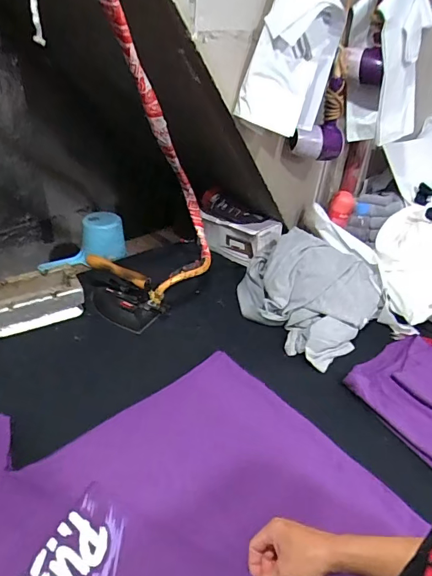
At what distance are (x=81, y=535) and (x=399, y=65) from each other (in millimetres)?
1081

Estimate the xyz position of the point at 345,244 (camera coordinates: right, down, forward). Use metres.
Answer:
(0.343, -0.114, 1.132)

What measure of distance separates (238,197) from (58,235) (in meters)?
0.71

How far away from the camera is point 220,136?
1.02 m

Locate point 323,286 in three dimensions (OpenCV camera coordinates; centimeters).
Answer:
(25.2, -0.5, 100.6)

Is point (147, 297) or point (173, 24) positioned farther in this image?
point (147, 297)

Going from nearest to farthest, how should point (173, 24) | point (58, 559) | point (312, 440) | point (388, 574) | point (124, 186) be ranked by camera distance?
point (388, 574) → point (58, 559) → point (173, 24) → point (312, 440) → point (124, 186)

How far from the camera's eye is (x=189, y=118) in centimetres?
103.4

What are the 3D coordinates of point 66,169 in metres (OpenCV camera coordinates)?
(-0.504, -0.402, 1.448)

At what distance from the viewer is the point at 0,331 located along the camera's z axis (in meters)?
0.95

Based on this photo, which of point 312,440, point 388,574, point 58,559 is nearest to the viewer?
point 388,574

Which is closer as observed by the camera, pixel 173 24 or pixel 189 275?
pixel 173 24

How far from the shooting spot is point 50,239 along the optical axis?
5.043 ft

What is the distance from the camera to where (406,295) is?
3.337ft

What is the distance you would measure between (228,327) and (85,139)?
2.552ft

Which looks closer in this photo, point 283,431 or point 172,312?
point 283,431

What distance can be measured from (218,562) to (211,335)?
502 mm

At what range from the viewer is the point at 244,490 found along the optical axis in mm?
706

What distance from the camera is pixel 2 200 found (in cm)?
135.3

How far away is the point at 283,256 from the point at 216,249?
0.922 ft

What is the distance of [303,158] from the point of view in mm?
1012

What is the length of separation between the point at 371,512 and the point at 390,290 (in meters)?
0.54

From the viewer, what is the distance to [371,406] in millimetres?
851
